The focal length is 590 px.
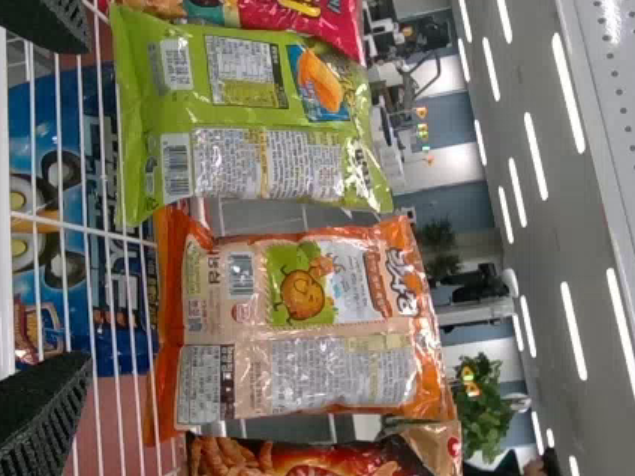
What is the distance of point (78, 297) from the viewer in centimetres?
46.8

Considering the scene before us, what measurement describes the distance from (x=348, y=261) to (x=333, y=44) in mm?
196

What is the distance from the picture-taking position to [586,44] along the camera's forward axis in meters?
0.475

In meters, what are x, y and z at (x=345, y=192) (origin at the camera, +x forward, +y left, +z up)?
(0.494, -0.023, 0.039)

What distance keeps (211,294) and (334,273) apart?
93mm

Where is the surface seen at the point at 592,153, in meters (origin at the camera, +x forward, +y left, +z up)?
(0.466, -0.221, 0.068)

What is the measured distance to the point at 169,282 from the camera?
1.432 ft

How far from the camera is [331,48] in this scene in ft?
1.706

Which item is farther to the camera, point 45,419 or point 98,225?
point 98,225

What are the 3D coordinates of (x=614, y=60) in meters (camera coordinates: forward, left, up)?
(0.467, -0.243, 0.145)

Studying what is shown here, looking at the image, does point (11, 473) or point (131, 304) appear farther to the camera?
point (131, 304)

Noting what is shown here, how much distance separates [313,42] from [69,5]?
39.0 centimetres

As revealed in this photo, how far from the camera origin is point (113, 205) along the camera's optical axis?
1.606ft

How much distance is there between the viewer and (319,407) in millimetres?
431

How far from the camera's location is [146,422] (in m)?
0.432

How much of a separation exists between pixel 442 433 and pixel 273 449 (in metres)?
0.127

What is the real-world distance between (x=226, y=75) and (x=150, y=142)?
7.7 cm

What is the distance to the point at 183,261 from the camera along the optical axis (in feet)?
1.397

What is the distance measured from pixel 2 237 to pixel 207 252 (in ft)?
0.533

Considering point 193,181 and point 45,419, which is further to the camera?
point 193,181

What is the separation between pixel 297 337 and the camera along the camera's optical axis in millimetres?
425
